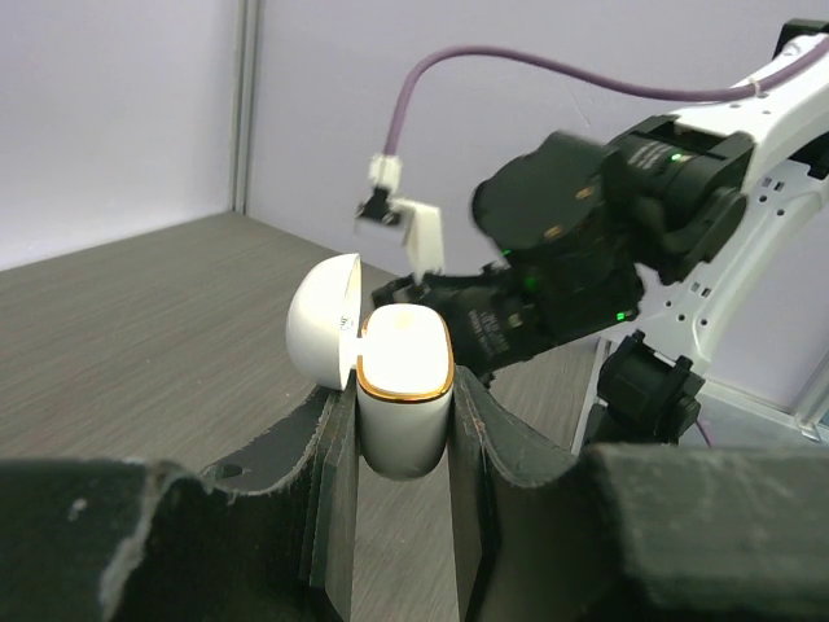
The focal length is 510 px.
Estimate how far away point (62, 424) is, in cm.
43.5
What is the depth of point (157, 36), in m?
0.731
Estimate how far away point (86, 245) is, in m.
0.738
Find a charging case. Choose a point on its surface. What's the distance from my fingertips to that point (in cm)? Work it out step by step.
Where the fingertips would meet: pixel (404, 376), depth ≈ 14.9 cm
Charging case: pixel (398, 355), depth ≈ 11.8 cm
Forward = object depth − fingertip depth = 11.8 − 14.9 = -3.1 cm
Right of the fingertips ≈ -0.1 cm
Down from the fingertips ≈ -0.9 cm
Straight-line distance = √(forward² + right² + down²) = √((-3.1)² + (-0.1)² + (-0.9)²) = 3.2 cm
